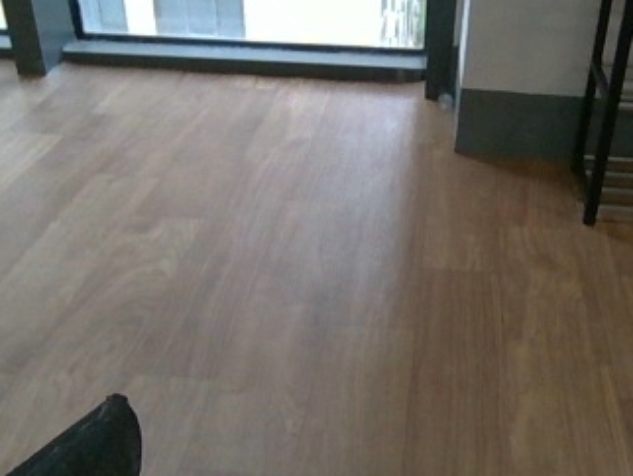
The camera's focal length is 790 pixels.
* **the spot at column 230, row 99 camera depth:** 157 cm
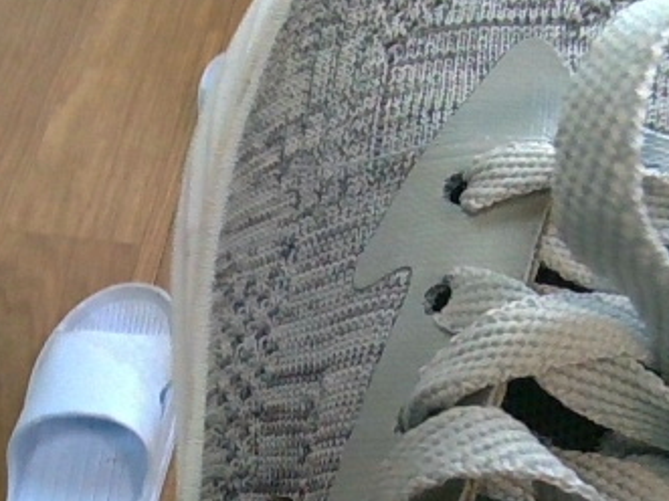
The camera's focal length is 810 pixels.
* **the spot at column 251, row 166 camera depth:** 12 cm
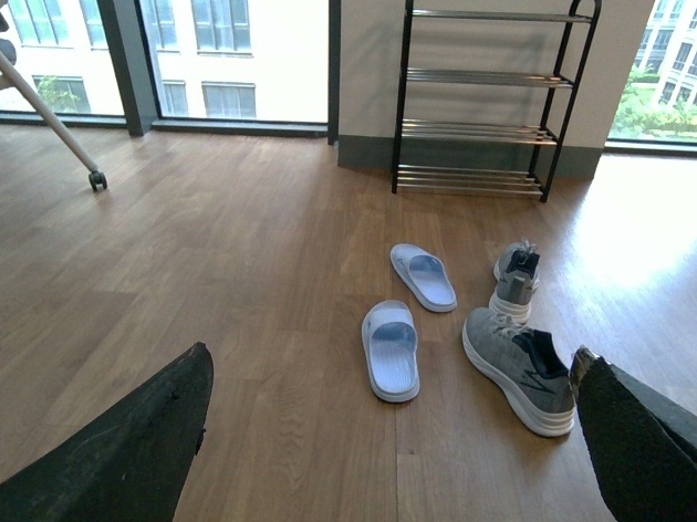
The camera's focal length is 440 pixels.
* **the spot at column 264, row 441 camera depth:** 64 cm
